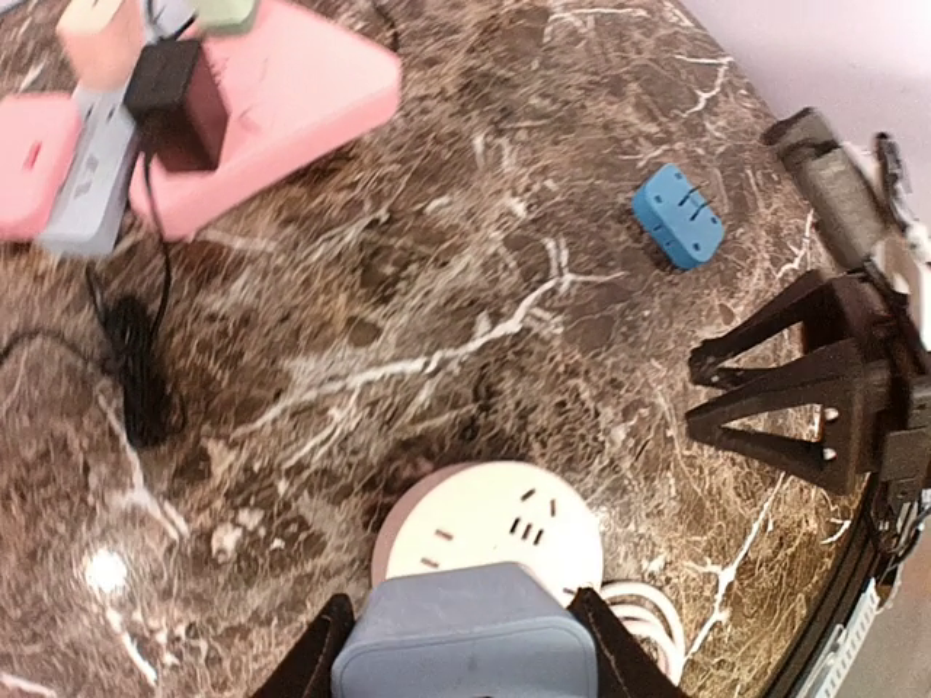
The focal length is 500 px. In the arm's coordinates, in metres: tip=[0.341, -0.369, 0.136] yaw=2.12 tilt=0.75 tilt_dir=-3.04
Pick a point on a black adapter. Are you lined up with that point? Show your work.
Black adapter: pixel (176, 105)
Going straight down, the gripper lands at: (464, 615)
Offset right in the picture ≈ -0.084 m
Offset up in the picture ≈ 0.145 m
Picture right, in the arm's axes = (cos(yaw), sin(yaw)) = (cos(2.12), sin(2.12)) = (-0.522, 0.853)
Picture up, in the arm's axes = (-sin(yaw), cos(yaw)) = (-0.853, -0.522)
Move = offset right × picture right + offset up × picture up = -0.084 × (-0.522, 0.853) + 0.145 × (-0.853, -0.522) = (-0.080, -0.147) m
Target = tip + move = (0.341, -0.369) + (-0.080, -0.147) = (0.261, -0.516) m
Distance to move = √((-0.080)² + (-0.147)²) = 0.167 m
Lined up (within 0.02 m)? 0.167 ≥ 0.02, so no
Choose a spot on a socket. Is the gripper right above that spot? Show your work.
Socket: pixel (502, 509)
Going straight down, the gripper lands at: (464, 615)
Offset right in the picture ≈ 0.055 m
Offset up in the picture ≈ 0.015 m
Picture right, in the arm's axes = (cos(yaw), sin(yaw)) = (cos(2.12), sin(2.12)) = (-0.522, 0.853)
Picture up, in the arm's axes = (-sin(yaw), cos(yaw)) = (-0.853, -0.522)
Move = offset right × picture right + offset up × picture up = 0.055 × (-0.522, 0.853) + 0.015 × (-0.853, -0.522) = (-0.042, 0.039) m
Target = tip + move = (0.341, -0.369) + (-0.042, 0.039) = (0.299, -0.330) m
Distance to move = √((-0.042)² + 0.039²) = 0.057 m
Lined up (within 0.02 m)? 0.057 ≥ 0.02, so no
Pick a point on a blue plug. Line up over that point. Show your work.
Blue plug: pixel (677, 217)
Going straight down, the gripper lands at: (464, 615)
Offset right in the picture ≈ 0.193 m
Offset up in the picture ≈ 0.183 m
Picture right, in the arm's axes = (cos(yaw), sin(yaw)) = (cos(2.12), sin(2.12)) = (-0.522, 0.853)
Picture up, in the arm's axes = (-sin(yaw), cos(yaw)) = (-0.853, -0.522)
Move = offset right × picture right + offset up × picture up = 0.193 × (-0.522, 0.853) + 0.183 × (-0.853, -0.522) = (-0.257, 0.069) m
Target = tip + move = (0.341, -0.369) + (-0.257, 0.069) = (0.084, -0.300) m
Distance to move = √((-0.257)² + 0.069²) = 0.266 m
Lined up before the move (within 0.02 m)? 0.266 ≥ 0.02, so no
